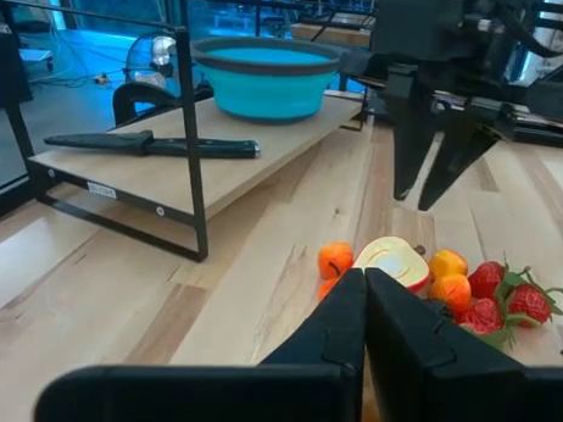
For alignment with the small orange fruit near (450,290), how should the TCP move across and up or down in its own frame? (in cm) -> right: 7.7 centimeters / down: 9.8 centimeters
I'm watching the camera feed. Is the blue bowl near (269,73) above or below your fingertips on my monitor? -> above
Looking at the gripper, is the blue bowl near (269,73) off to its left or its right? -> left
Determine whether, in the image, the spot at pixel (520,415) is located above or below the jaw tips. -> below
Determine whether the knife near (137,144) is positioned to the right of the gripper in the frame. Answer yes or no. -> no
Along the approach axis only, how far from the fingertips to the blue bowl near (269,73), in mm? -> 379 millimeters
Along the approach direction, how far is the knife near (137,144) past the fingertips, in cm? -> 29.8 centimeters
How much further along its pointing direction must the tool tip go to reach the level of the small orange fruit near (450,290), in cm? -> 16.3 centimeters
